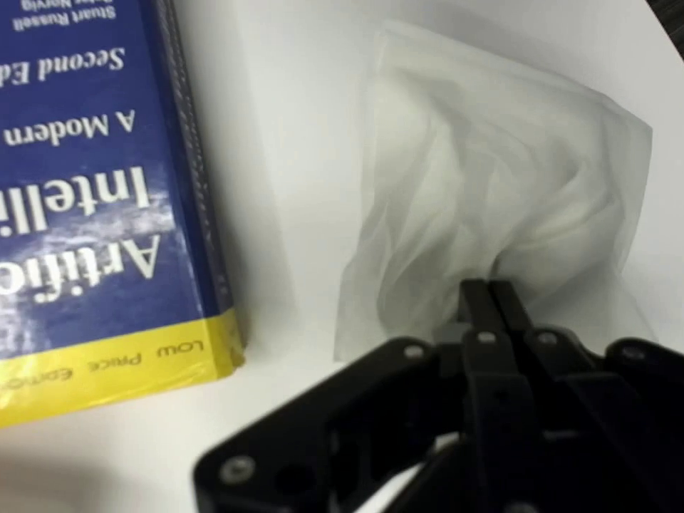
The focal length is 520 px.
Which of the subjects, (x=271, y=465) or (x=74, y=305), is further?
(x=74, y=305)

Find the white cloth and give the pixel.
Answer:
(492,164)

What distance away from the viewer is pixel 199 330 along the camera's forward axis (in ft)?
0.67

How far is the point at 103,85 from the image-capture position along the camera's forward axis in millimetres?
202

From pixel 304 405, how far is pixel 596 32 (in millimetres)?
257

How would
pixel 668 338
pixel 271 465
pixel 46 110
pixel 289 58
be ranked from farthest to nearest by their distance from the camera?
pixel 668 338 > pixel 289 58 > pixel 46 110 > pixel 271 465

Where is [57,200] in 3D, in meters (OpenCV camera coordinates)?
(-0.104, -0.021, 0.202)

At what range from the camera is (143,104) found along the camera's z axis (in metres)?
0.20

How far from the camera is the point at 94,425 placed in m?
0.25

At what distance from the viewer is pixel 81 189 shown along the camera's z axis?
203 millimetres

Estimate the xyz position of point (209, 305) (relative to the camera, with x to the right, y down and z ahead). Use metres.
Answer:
(-0.050, 0.019, 0.205)

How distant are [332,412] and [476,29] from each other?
22.4cm

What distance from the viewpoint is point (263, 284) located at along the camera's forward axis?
25.2 cm

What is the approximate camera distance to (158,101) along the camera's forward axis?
0.666ft

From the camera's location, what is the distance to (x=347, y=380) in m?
0.11

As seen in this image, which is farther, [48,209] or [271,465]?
[48,209]

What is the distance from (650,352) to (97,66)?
0.20 meters

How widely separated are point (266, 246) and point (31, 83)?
10.9 cm
